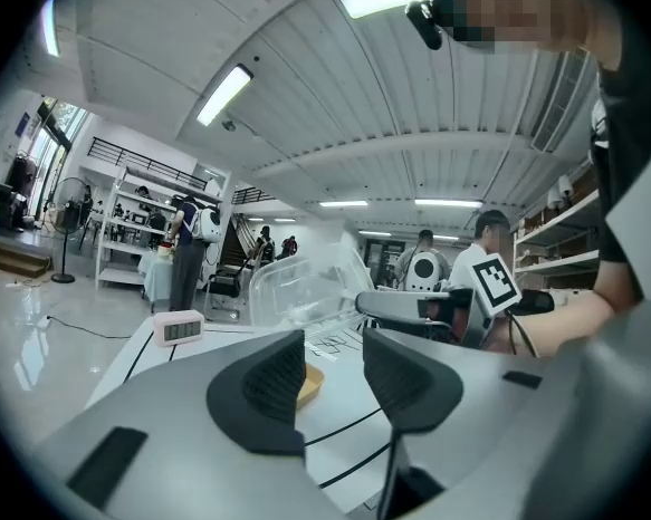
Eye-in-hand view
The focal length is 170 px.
### Locate the clock and estimate the distance from the camera (centimetres). Format: JSON
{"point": [184, 326], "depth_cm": 39}

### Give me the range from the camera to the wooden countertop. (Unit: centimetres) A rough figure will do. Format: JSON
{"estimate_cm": null}

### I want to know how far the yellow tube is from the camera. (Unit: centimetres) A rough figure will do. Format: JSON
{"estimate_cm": null}

### What's the additional depth of the surface at (285, 199) compared with the surface at (352, 186) in centimetres? A rough figure will do. Format: JSON
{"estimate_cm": 89}

